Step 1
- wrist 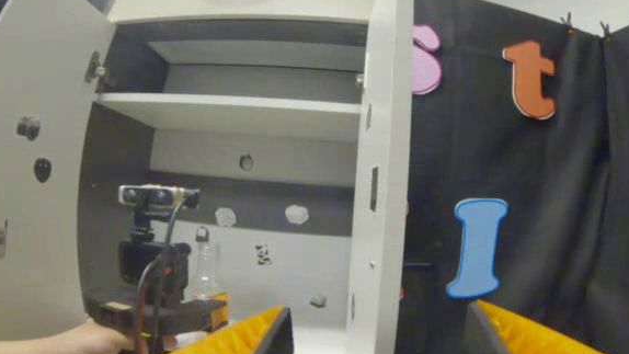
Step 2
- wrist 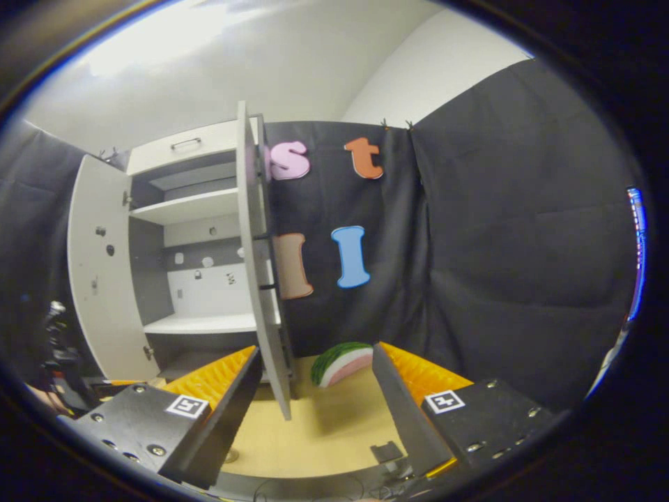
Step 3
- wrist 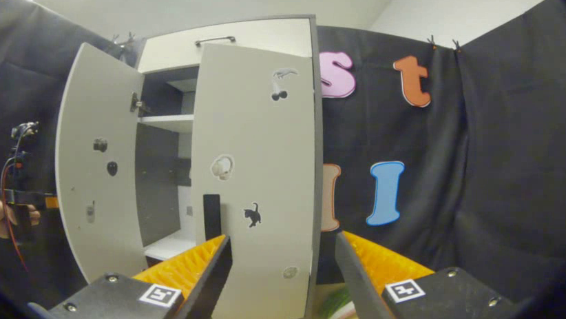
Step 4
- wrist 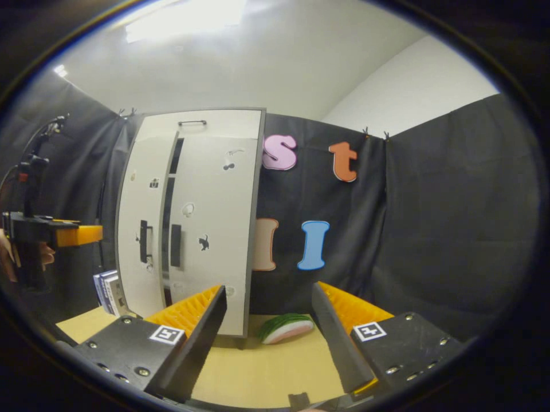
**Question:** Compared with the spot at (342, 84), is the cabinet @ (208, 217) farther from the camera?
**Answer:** No

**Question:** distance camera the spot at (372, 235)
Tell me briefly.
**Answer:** Looks like 0.987 m.

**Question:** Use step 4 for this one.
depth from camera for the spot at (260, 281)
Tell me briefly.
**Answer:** 0.897 m.

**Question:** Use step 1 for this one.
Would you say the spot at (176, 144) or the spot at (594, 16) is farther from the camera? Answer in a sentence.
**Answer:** The spot at (594, 16) is more distant.

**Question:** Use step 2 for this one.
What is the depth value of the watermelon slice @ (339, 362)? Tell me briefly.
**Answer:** Looks like 0.727 m.

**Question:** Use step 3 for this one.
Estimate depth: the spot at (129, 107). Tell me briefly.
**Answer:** Maybe 0.459 m.

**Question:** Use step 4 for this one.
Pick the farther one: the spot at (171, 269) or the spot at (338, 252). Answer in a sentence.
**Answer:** The spot at (338, 252) is farther.

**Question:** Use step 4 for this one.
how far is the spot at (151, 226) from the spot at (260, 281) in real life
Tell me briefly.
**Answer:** Roughly 0.636 m.

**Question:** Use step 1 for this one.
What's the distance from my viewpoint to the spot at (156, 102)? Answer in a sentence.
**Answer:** It's about 0.520 m away.

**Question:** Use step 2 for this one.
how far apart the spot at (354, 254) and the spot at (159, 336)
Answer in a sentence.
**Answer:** It comes to 0.918 m.

